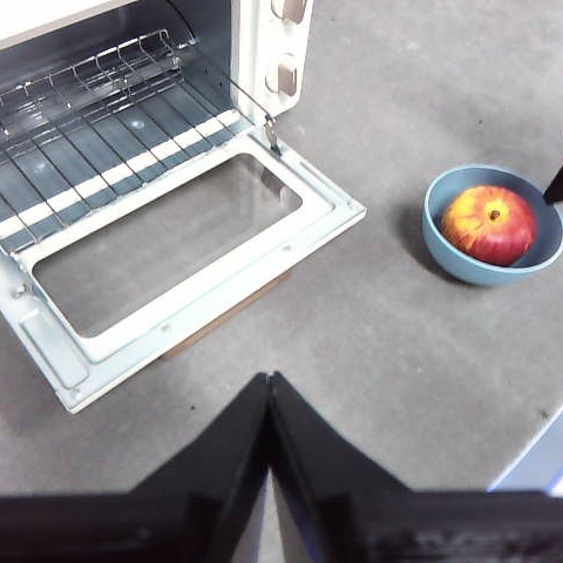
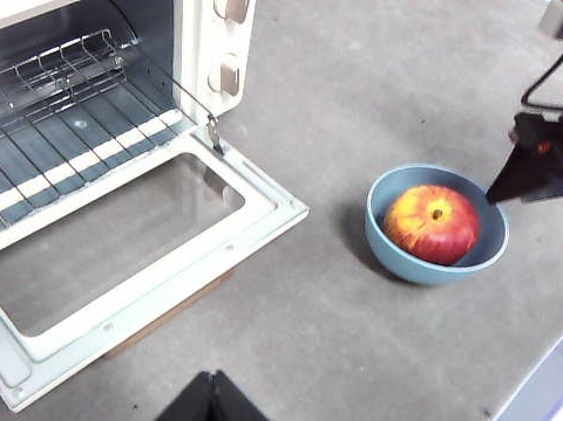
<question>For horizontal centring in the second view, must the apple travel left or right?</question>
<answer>Left</answer>
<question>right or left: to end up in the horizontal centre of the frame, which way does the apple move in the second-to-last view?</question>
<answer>Left</answer>
